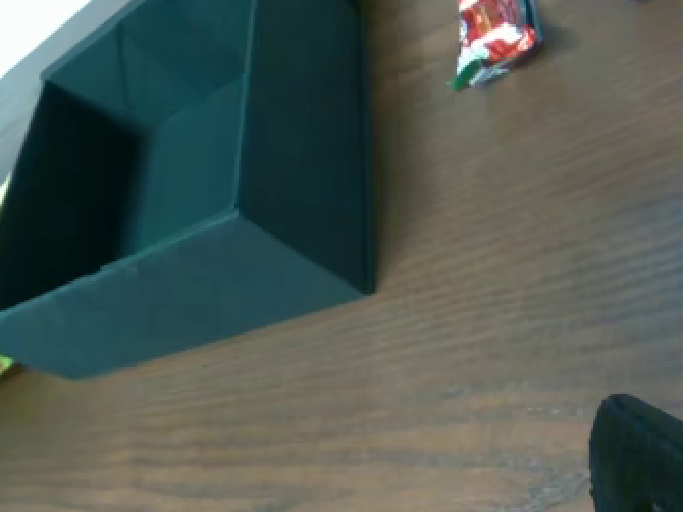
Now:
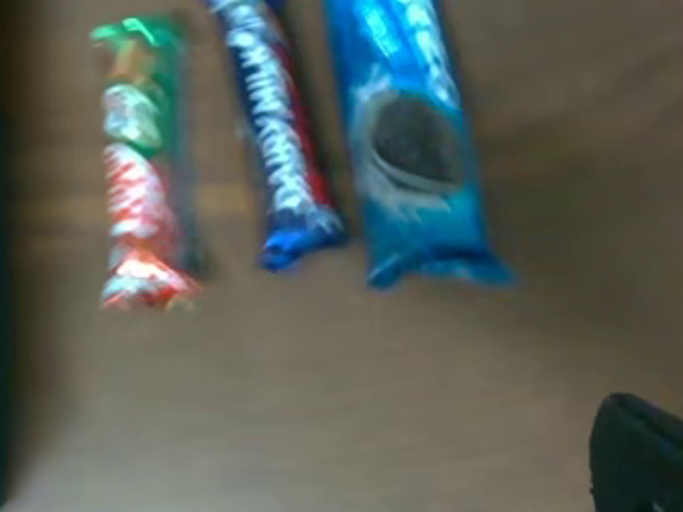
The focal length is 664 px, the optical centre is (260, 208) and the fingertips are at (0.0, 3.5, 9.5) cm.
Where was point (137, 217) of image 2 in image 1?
out of view
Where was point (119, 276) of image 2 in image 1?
[465, 52]
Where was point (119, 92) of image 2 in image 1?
out of view
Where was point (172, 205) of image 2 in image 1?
out of view
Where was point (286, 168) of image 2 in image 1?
out of view
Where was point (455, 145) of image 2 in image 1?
out of view
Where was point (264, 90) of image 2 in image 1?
out of view
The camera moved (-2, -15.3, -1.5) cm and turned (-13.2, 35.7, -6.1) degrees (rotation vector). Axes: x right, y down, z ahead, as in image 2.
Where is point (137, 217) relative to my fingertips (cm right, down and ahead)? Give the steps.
Same point in image 1: out of view, so can't triangulate
Depth ≈ 26.6 cm
Right of the camera = (x − centre x) × depth ÷ focal length = (137 − 260) × 26.6 ÷ 664 = -4.9 cm
Down from the camera = (y − centre y) × depth ÷ focal length = (217 − 208) × 26.6 ÷ 664 = 0.4 cm
Offset = (right, down, depth) − fingertips = (-4.9, 0.4, 26.6) − (0.0, 3.5, 9.5) = (-4.9, -3.1, 17.1) cm
Between the fingers? no
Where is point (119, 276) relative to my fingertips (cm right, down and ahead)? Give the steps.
Same point in image 1: (465, 52)
Lens distortion: small
With the camera's turn undone = (465, 52) rotated by (13.2, -35.7, 6.1) degrees = (62, -124)
Parallax in y = -124 − 276 = -400 px
Pixels from centre = -124 − 208 = -332 px
Depth = (focal length × move down − pixels from centre × move ahead) ÷ parallax = (664 × (-15.3) − (-332) × (-1.5)) ÷ (-400) = (-10159.2 − 498) ÷ (-400) = -10657.2 ÷ (-400) = 26.6 cm
Right of the camera = (x − centre x) × depth ÷ focal length = (119 − 260) × 26.6 ÷ 664 = -5.6 cm
Down from the camera = (y − centre y) × depth ÷ focal length = (276 − 208) × 26.6 ÷ 664 = 2.7 cm
Offset = (right, down, depth) − fingertips = (-5.6, 2.7, 26.6) − (0.0, 3.5, 9.5) = (-5.6, -0.8, 17.1) cm
Between the fingers? no
